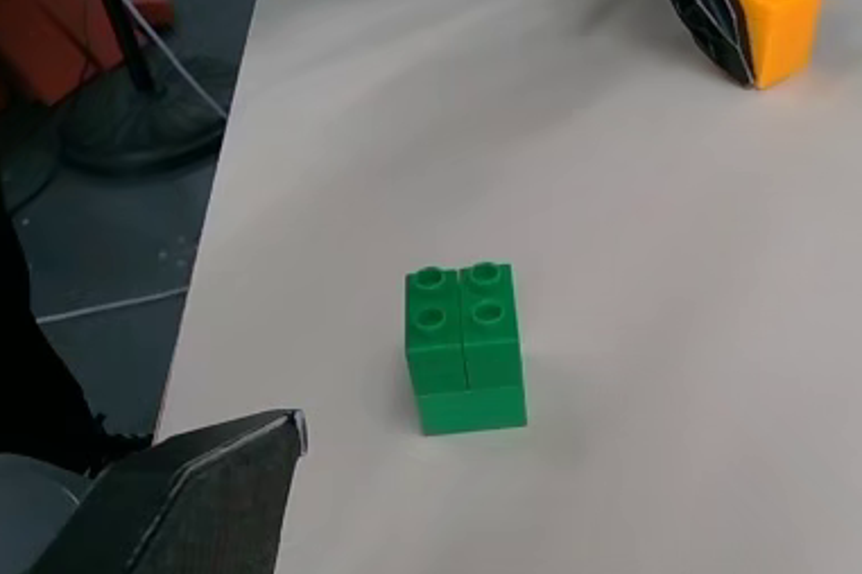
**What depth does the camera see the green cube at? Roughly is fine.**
23 cm.

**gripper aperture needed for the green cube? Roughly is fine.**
3 cm.

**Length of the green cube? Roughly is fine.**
4 cm.

